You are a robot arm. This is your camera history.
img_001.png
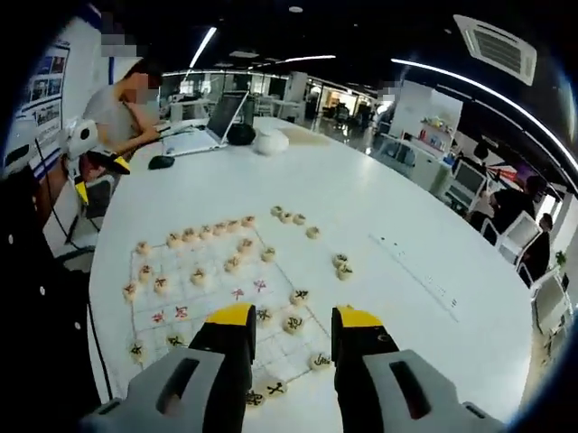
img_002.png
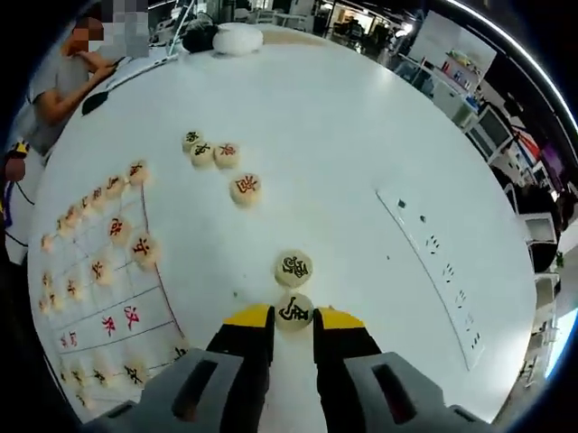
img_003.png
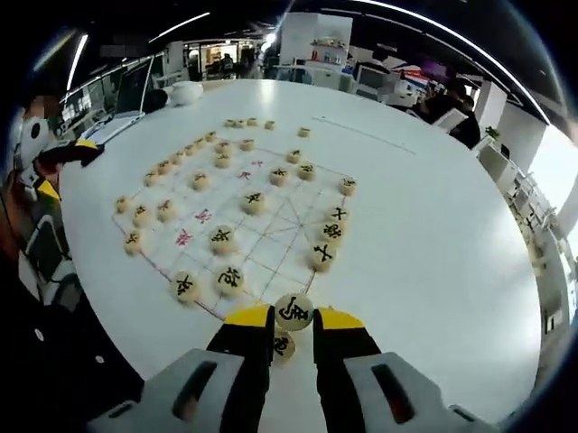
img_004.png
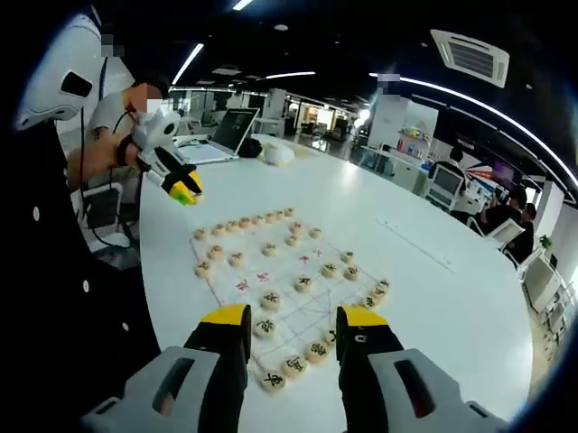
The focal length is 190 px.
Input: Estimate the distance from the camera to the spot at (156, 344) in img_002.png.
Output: 9.5 cm
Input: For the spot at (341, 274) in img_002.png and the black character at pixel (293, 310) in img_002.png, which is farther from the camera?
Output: the spot at (341, 274) in img_002.png
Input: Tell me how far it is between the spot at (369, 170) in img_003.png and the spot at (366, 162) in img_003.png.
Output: 2.3 cm
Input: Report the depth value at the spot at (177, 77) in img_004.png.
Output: 392.6 cm
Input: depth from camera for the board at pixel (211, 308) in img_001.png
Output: 21.9 cm
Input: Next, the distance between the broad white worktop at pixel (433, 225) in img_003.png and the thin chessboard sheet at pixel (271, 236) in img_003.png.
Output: 23.4 cm
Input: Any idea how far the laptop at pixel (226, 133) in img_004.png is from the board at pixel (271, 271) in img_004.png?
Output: 83.7 cm
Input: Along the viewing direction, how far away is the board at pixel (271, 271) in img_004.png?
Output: 29.9 cm
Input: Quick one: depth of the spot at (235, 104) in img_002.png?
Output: 22.8 cm
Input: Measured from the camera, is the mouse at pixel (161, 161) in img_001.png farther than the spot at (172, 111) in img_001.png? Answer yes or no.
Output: no
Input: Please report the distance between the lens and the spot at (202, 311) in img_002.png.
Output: 11.7 cm
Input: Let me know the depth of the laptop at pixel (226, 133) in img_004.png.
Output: 87.6 cm
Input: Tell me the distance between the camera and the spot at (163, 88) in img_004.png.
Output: 72.7 cm
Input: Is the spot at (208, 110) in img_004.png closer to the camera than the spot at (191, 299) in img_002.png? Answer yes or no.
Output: no
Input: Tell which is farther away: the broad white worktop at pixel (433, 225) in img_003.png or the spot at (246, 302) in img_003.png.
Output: the broad white worktop at pixel (433, 225) in img_003.png
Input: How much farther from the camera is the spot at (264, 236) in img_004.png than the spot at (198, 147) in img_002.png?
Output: 20.6 cm
